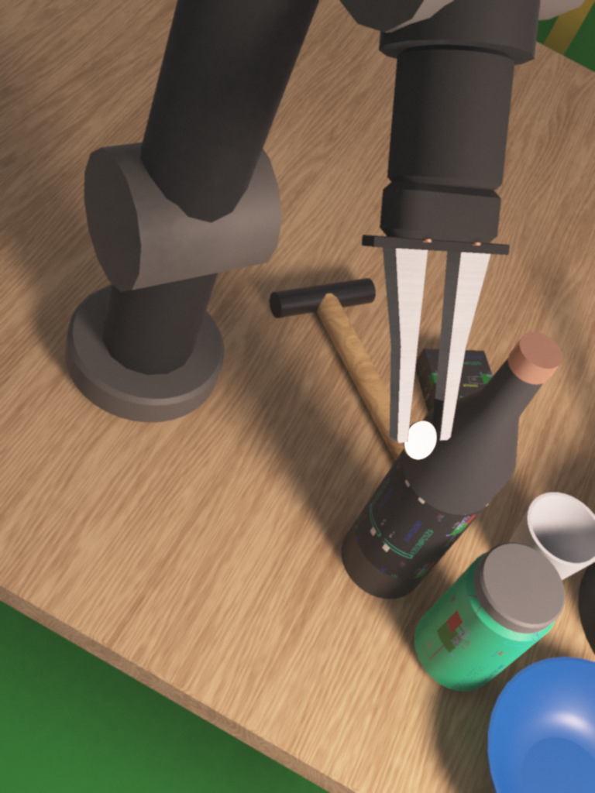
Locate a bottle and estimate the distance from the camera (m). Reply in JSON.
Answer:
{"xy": [446, 478], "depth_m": 0.711}

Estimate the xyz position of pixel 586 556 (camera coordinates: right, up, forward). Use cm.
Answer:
(25.0, -13.8, 86.7)

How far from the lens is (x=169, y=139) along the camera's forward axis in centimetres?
67.8

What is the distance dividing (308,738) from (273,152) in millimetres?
667

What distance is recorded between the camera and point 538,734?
0.817 m

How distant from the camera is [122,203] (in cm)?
72.2

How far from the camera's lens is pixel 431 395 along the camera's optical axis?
3.223 feet

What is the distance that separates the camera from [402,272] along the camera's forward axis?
1.778 feet

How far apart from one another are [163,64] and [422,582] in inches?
18.94

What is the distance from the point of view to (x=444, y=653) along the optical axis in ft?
2.592

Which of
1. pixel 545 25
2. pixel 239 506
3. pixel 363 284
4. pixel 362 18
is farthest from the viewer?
pixel 545 25

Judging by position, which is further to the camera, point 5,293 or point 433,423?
point 5,293

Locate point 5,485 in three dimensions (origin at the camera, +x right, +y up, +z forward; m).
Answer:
(-0.238, -0.073, 0.819)

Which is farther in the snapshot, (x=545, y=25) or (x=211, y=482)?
(x=545, y=25)

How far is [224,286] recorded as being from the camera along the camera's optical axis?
1.013 m

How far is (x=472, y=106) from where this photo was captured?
20.29 inches

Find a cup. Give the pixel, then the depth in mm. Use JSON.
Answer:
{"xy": [559, 532], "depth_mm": 902}

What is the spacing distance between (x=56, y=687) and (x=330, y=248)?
718 millimetres

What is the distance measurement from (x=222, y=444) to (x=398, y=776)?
0.317 meters
